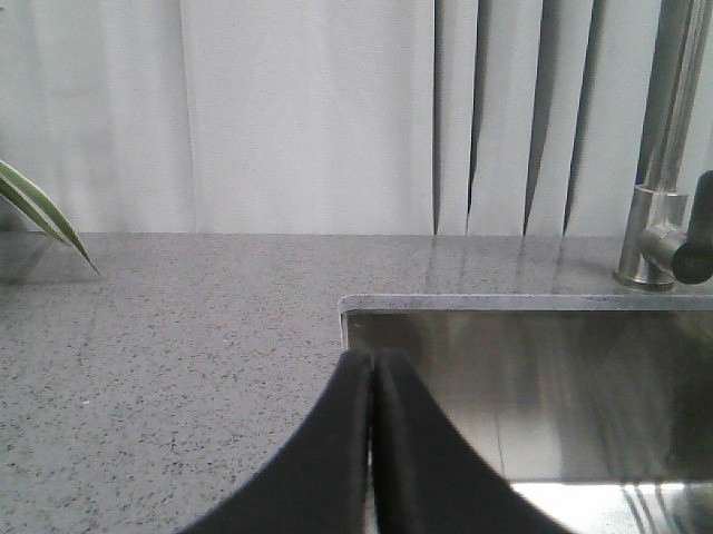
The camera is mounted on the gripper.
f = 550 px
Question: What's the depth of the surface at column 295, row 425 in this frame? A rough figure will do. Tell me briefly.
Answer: I'd estimate 308 mm.

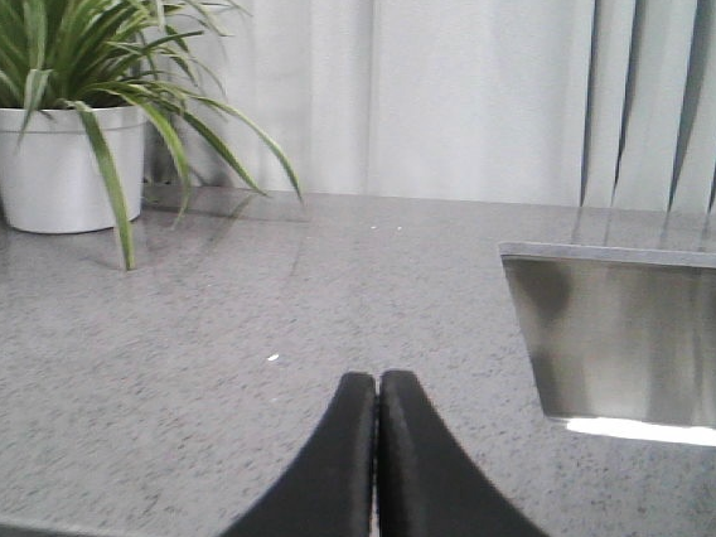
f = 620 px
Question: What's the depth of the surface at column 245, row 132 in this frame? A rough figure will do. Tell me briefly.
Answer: I'd estimate 848 mm.

